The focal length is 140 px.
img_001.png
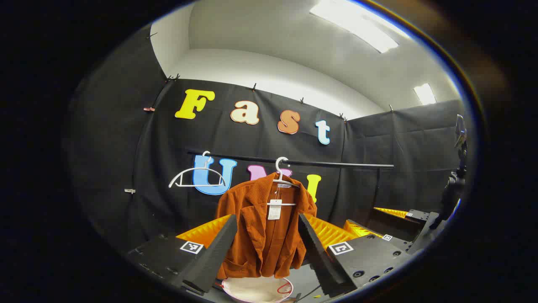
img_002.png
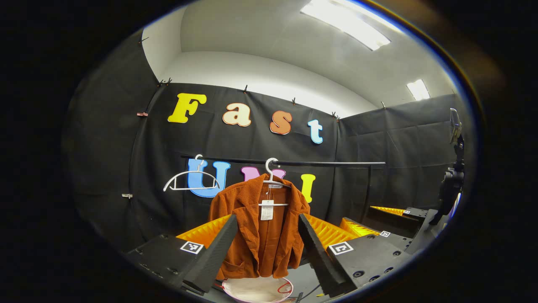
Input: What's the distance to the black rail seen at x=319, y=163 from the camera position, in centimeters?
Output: 41.8
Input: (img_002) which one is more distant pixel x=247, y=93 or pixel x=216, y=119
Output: pixel x=247, y=93
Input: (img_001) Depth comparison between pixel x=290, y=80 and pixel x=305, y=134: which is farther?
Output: pixel x=290, y=80
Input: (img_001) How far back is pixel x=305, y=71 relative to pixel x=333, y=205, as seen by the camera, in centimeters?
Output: 76.9
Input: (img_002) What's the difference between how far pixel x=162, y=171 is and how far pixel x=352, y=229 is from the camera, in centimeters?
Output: 67.9
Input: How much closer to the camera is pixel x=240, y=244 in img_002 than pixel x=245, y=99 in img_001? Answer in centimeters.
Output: 71.8
